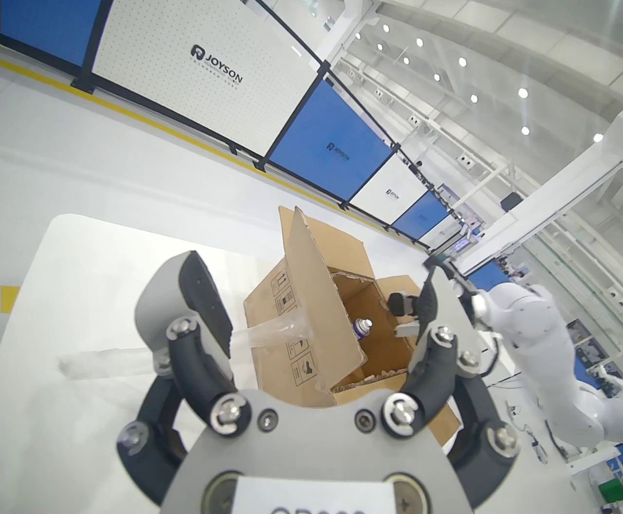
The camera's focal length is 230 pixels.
Estimate, in the real 3D scene, the distance from the surface at column 409, row 59 to the surface at column 394, row 267.
a. 73.9 ft b. 20.7 ft c. 39.1 ft
-> b
Tell me the distance from the viewpoint to the surface at column 409, row 59.
a. 81.0 ft b. 19.7 ft c. 9.7 ft d. 39.9 ft
-> b
Is the surface at column 529, row 451 or the surface at column 264, row 444 the nearer one?
a. the surface at column 264, row 444 b. the surface at column 529, row 451
-> a
Could you estimate how far the surface at column 245, row 174 is from the camera?
a. 3.7 ft b. 7.3 ft
-> b
Can you tell how far the surface at column 466, row 58 is from the camera?
a. 28.8 ft b. 16.5 ft
-> b
